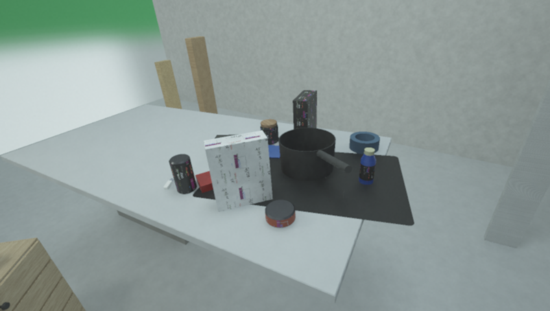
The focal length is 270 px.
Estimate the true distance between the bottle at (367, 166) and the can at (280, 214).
about 1.1 ft
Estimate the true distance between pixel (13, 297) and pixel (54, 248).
about 3.8 ft
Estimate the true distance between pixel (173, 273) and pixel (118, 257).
about 1.5 ft
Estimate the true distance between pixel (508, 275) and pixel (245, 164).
about 6.0 ft
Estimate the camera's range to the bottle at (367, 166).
about 2.7 ft
